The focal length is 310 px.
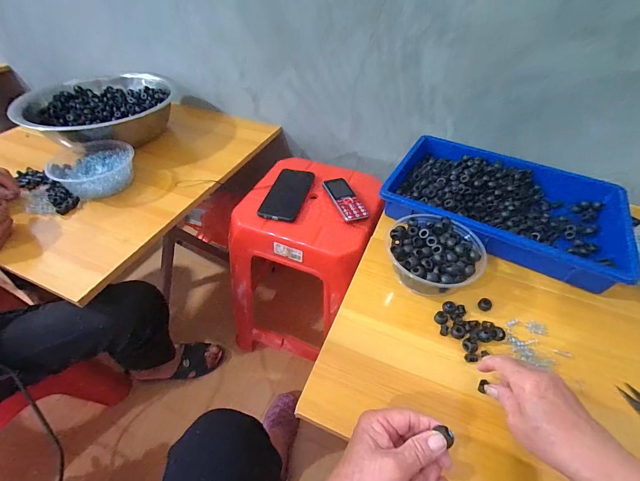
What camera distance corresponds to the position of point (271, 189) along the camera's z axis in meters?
0.65

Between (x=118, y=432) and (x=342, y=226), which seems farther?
(x=118, y=432)

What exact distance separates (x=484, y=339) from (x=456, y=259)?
106mm

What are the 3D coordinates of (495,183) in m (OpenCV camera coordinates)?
(0.322, -0.104, 0.566)

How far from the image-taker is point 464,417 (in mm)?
340

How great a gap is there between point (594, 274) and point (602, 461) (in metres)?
0.28

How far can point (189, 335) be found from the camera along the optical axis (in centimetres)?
91.7

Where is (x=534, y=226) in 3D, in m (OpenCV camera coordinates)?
(0.366, -0.024, 0.525)

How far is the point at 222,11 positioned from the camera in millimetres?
686

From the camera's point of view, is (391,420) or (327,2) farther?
(327,2)

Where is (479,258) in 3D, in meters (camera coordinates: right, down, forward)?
(0.219, 0.025, 0.422)

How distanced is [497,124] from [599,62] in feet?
0.54

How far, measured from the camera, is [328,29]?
616 mm

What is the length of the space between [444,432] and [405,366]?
0.394 feet

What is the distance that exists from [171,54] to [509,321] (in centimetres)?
97.2

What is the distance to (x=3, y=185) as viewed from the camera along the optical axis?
57.4cm

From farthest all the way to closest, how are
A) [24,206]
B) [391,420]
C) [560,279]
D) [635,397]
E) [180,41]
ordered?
1. [180,41]
2. [24,206]
3. [560,279]
4. [635,397]
5. [391,420]

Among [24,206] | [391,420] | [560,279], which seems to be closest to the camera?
[391,420]

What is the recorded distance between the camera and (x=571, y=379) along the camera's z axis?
372 millimetres

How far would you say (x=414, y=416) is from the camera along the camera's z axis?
0.28 metres

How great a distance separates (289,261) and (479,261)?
332 mm

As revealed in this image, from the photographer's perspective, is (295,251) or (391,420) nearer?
(391,420)

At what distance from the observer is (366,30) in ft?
1.96
